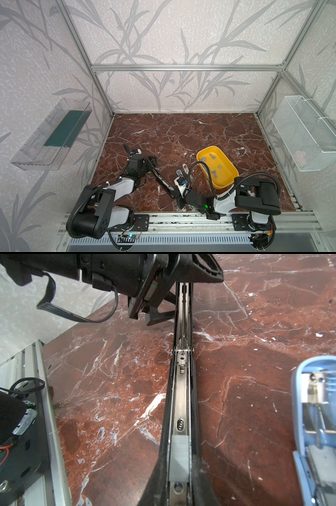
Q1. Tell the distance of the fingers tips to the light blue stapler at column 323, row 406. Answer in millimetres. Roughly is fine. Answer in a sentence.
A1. Measured at the fingertips, my distance to the light blue stapler at column 323, row 406 is 103 millimetres.

